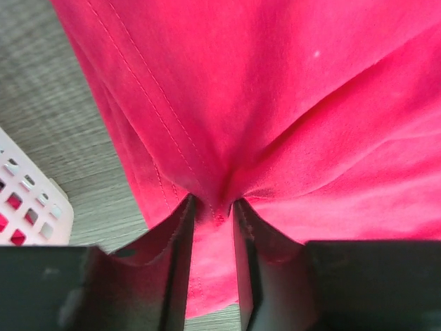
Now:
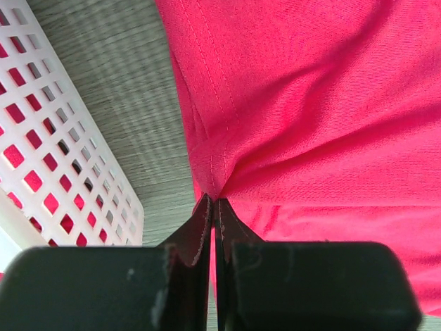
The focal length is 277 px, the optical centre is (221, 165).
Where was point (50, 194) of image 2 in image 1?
out of view
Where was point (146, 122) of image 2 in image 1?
[53, 104]
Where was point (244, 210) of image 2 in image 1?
hidden
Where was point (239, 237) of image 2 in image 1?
on the gripper
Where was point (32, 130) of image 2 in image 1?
out of view
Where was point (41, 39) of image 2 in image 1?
out of view
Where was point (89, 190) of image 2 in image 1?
out of view
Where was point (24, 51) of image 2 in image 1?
out of view
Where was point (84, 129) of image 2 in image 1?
out of view
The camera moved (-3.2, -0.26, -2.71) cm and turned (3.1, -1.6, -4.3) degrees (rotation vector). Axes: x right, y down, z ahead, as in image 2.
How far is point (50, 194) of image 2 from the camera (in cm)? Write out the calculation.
Same point in image 1: out of view, so can't triangulate
Depth by eye ~ 9.9 cm
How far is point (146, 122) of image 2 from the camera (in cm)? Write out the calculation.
Same point in image 1: (53, 104)
Lens distortion: small
Without the rotation = (53, 104) rotated by (-3.1, 1.6, 4.3) degrees = (70, 109)
Parallax in x = 70 - 146 = -76 px
Pixels from centre = 70 - 221 = -151 px
Depth = (focal length * move right - pixels from centre * move ahead) / parallax = (277 * (-3.2) - (-151) * (-2.71)) / (-76) = (-886.4 - 409.21) / (-76) = -1295.61 / (-76) = 17.0 cm
